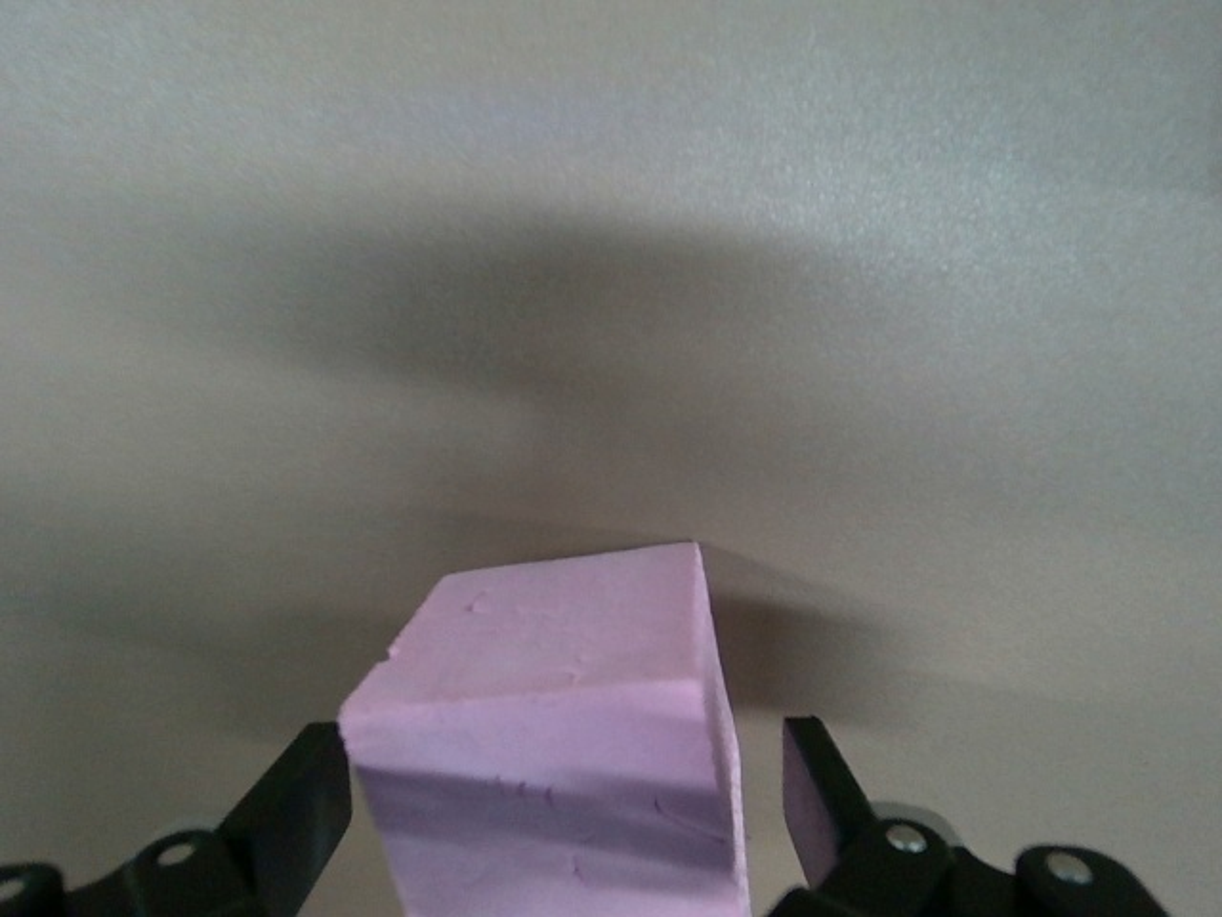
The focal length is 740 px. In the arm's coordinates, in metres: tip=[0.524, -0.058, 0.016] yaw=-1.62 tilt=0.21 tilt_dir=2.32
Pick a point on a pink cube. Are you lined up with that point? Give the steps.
Pink cube: at (552, 755)
Going straight down, the gripper lands at: (566, 730)
Offset right in the picture ≈ 0.006 m
Offset up in the picture ≈ 0.024 m, ignoring height (the point only appears below the landing spot because of the viewpoint)
Picture right, in the arm's axes = (cos(yaw), sin(yaw)) = (cos(-1.62), sin(-1.62)) = (-0.049, -0.999)
Picture up, in the arm's axes = (-sin(yaw), cos(yaw)) = (0.999, -0.049)
Move = offset right × picture right + offset up × picture up = 0.006 × (-0.049, -0.999) + 0.024 × (0.999, -0.049) = (0.024, -0.007) m
New position = tip + move = (0.524, -0.058) + (0.024, -0.007) = (0.548, -0.065) m
Distance to move = √(0.024² + (-0.007)²) = 0.025 m
Lined up (within 0.02 m)? 0.025 ≥ 0.02, so no
